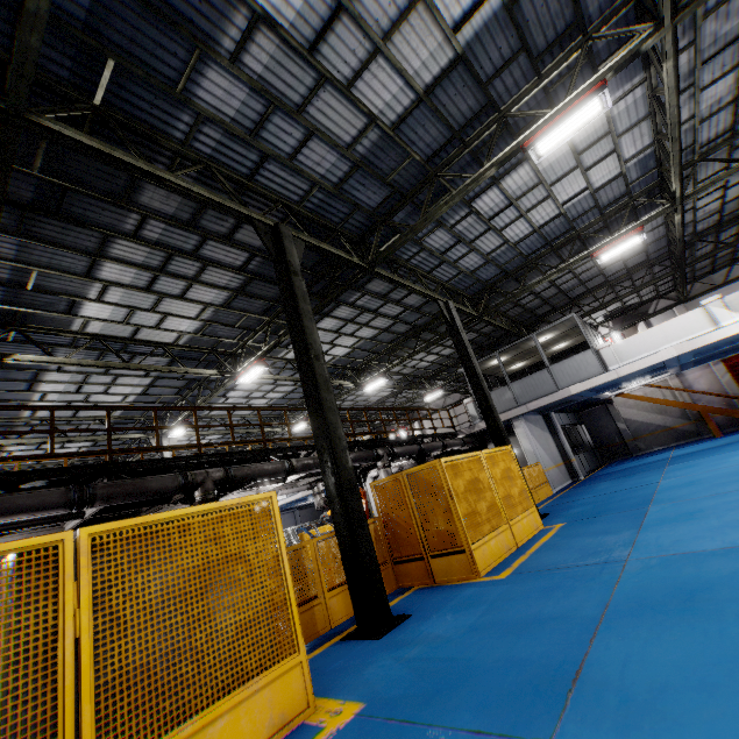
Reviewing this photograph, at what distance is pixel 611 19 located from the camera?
23.7 feet

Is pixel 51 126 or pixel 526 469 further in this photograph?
pixel 526 469

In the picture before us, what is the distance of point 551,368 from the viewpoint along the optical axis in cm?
1745

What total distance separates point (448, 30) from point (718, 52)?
23.5ft

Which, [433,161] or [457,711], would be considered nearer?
[457,711]

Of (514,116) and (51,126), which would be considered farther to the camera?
(514,116)

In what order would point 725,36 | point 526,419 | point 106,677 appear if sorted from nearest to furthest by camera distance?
point 106,677 → point 725,36 → point 526,419

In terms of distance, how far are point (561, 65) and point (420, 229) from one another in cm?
431

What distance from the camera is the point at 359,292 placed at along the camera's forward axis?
46.3 ft

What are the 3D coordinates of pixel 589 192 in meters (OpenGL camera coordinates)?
(7.32, 5.88, -12.38)

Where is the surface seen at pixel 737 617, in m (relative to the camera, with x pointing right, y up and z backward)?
(3.22, -2.17, -3.26)

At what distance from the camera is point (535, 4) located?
6.78 metres

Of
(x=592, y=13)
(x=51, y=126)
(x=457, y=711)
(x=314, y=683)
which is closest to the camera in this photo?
(x=457, y=711)

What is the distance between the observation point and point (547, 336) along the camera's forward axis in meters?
19.1

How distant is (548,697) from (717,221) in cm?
2221

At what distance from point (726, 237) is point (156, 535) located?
87.7ft

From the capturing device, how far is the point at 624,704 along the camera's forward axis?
2.63 m

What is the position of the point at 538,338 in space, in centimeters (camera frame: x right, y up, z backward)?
(852, 158, -1879)

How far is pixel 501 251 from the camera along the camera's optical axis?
14.3 metres

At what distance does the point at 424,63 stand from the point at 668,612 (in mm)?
9216

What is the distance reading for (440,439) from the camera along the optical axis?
18.9m

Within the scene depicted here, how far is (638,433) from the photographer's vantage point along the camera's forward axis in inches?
980

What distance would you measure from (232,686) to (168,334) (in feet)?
39.5
